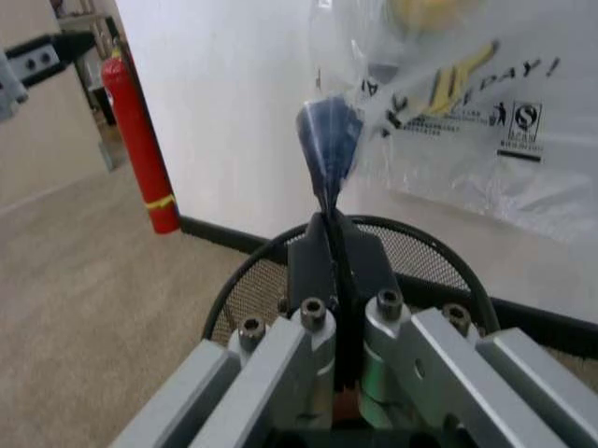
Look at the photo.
Prompt: closer to camera: the spot at [442, 197] or the spot at [142, 172]?
Response: That would be the spot at [442, 197].

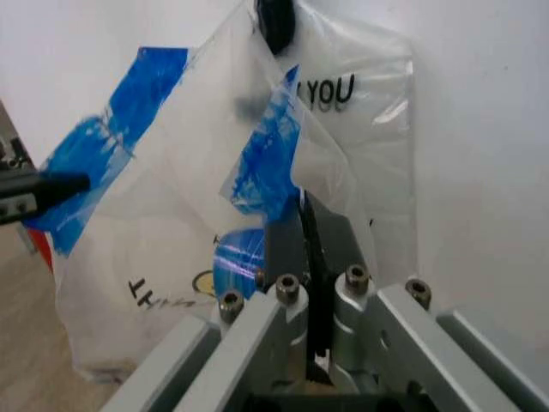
Prompt: closer to camera: the spot at [519, 263] or the spot at [102, 43]?
Response: That would be the spot at [519, 263].

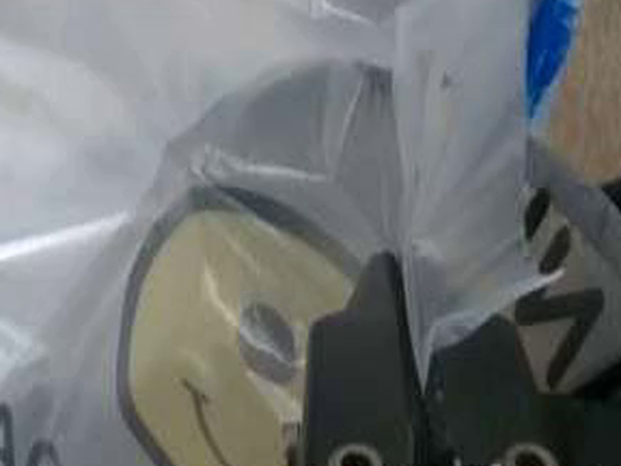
Prompt: closer to camera: the spot at [408, 436] or the spot at [35, 182]?
Response: That would be the spot at [408, 436].

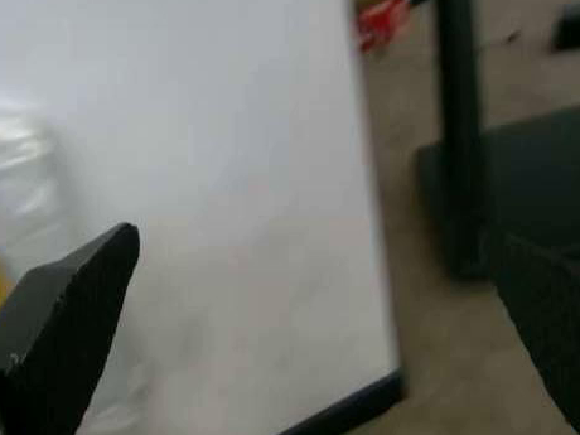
Prompt: closer to camera: the spot at [420, 380] or the spot at [76, 86]?
Response: That would be the spot at [76, 86].

